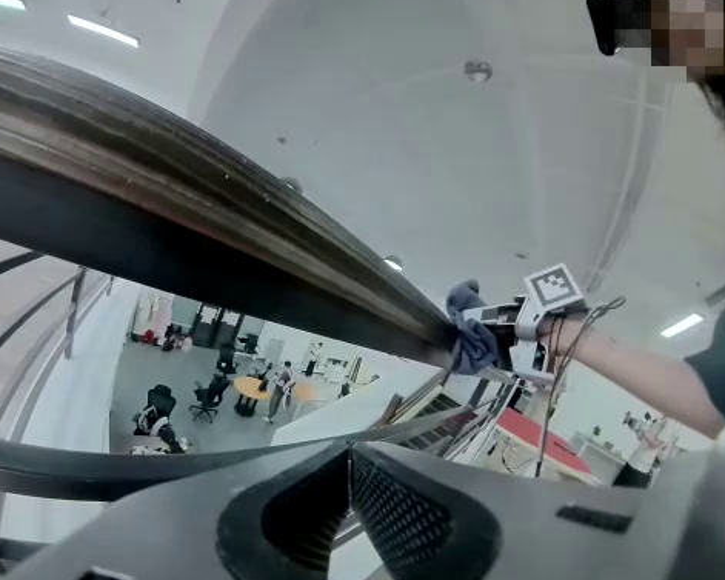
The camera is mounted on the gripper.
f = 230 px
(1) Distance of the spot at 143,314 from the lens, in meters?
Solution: approx. 5.45 m
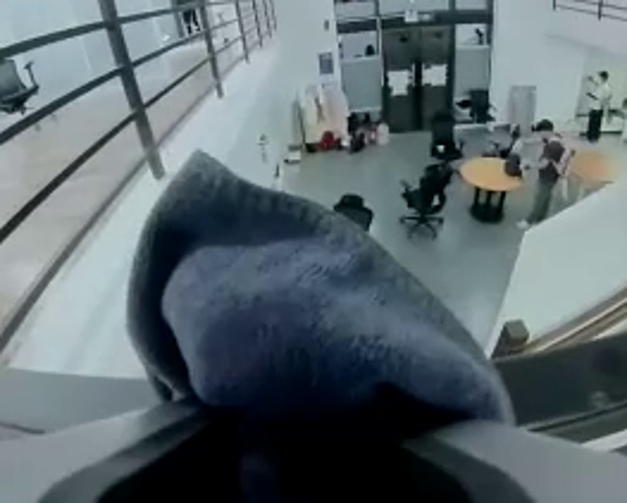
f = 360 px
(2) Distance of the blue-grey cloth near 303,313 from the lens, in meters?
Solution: approx. 0.10 m
